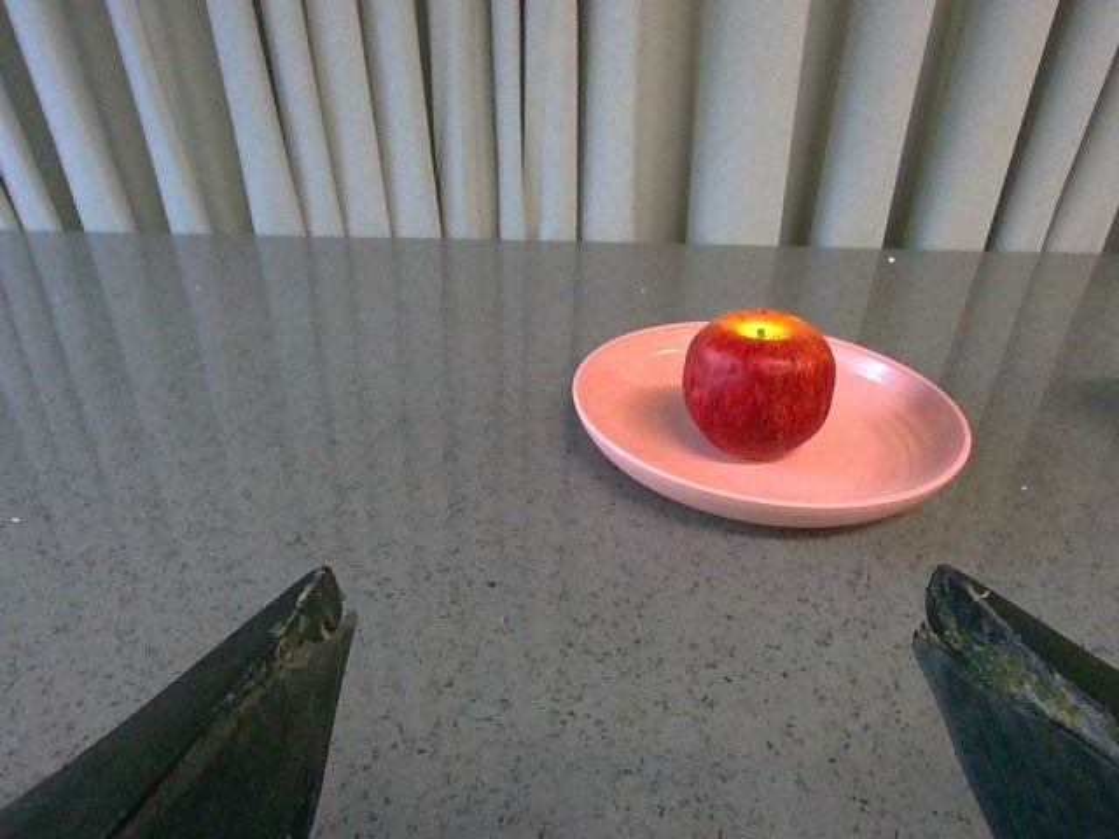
The width of the apple is 0.068 metres.
The nearer to the camera, of the plate and the apple, is the apple.
